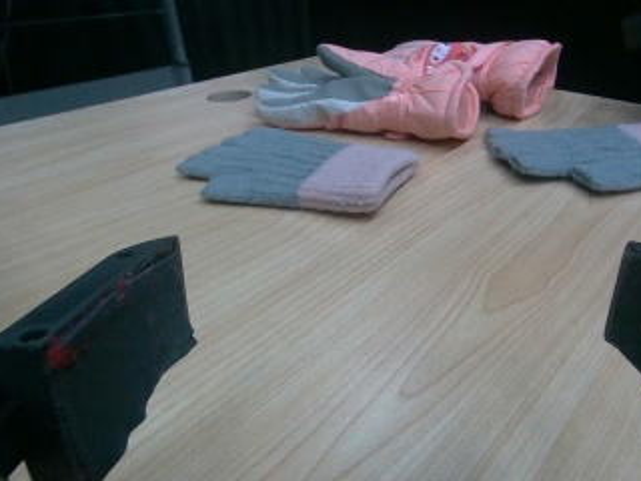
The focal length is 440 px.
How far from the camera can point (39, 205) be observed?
29.6cm

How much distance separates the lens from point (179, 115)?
44.6 centimetres

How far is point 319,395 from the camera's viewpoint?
156mm

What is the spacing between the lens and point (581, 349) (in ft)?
0.54

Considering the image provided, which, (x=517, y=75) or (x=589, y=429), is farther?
(x=517, y=75)

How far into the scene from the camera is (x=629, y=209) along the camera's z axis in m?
0.25

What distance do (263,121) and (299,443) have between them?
333 mm

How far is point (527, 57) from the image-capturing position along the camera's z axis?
35.9cm

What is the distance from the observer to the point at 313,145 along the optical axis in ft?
1.06

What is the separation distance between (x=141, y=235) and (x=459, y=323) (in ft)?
0.60

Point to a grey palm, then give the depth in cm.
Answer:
(383, 95), 34.9 cm

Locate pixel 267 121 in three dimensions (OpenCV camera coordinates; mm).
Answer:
(-47, -106, 393)

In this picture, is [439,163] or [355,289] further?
[439,163]

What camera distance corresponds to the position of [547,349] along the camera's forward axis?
0.542ft

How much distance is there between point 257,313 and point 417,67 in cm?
29.4

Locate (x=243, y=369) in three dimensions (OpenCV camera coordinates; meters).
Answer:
(-0.029, 0.049, 0.169)

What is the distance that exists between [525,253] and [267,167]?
173 millimetres

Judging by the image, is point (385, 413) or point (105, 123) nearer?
point (385, 413)
